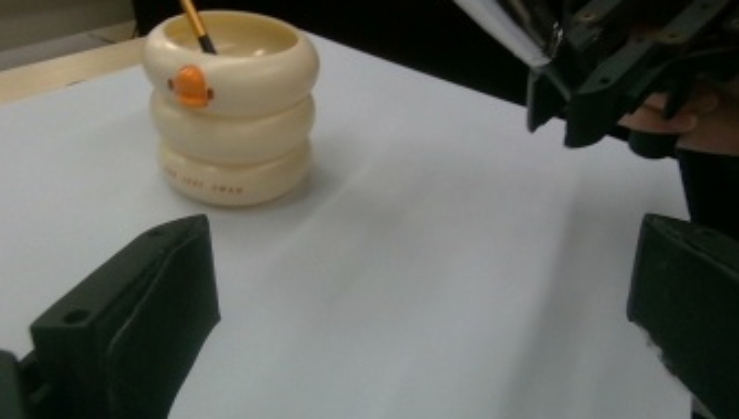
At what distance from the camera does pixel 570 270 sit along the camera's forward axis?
30.7cm

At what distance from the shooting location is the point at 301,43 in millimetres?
289

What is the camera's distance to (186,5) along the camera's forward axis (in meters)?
0.294

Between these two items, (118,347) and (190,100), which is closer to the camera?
(118,347)

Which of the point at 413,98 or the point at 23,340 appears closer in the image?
the point at 23,340

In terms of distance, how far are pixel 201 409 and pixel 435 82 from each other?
0.415 metres

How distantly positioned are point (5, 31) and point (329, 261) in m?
1.553

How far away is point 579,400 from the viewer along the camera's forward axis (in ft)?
0.763

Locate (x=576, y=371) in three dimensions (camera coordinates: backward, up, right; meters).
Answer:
(-0.246, -0.084, 0.107)

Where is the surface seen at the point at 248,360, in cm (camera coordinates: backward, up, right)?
(-22.5, -7.1, -5.7)

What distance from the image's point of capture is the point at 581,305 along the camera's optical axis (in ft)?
0.932

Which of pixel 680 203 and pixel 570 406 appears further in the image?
pixel 680 203

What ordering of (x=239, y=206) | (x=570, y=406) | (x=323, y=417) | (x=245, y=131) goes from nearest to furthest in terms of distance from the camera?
(x=323, y=417), (x=570, y=406), (x=245, y=131), (x=239, y=206)

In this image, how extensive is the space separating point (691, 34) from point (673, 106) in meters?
0.038

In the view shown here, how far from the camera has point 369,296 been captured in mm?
268

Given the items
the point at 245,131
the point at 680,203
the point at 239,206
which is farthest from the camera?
the point at 680,203

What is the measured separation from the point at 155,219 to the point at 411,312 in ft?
0.538

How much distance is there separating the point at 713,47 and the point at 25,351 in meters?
0.301

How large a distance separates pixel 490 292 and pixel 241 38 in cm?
23.0

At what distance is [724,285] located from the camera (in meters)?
0.070

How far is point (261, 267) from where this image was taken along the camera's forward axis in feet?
0.898

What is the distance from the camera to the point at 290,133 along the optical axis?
29.4cm

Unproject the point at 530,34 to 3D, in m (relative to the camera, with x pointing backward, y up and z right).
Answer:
(-0.130, 0.048, 0.044)
